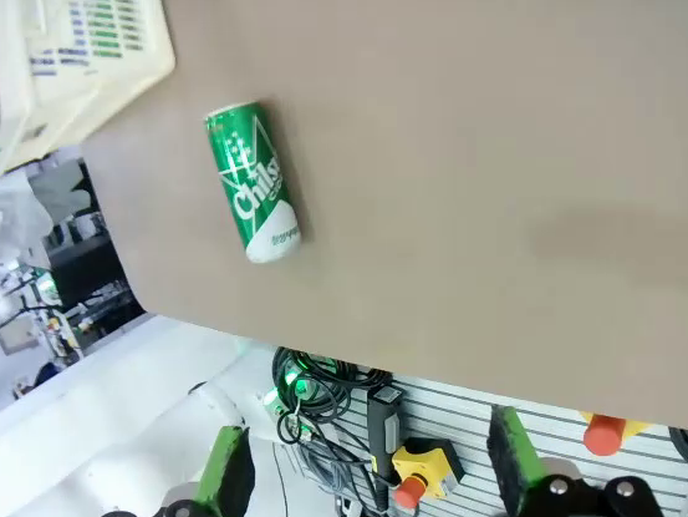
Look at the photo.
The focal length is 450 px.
Does the can surpass 100mm in width? Answer in JSON.
Answer:
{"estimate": false}
Along the viewing direction, how far away is the can? I need it in mm. Roughly is fine. Answer in JSON.
Answer:
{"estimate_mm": 350}
